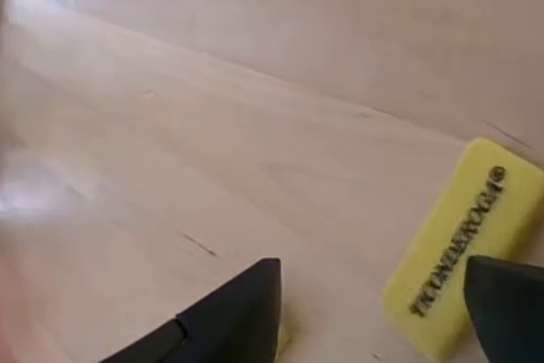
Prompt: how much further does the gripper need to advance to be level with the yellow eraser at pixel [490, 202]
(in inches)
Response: Roughly 0.4 inches.

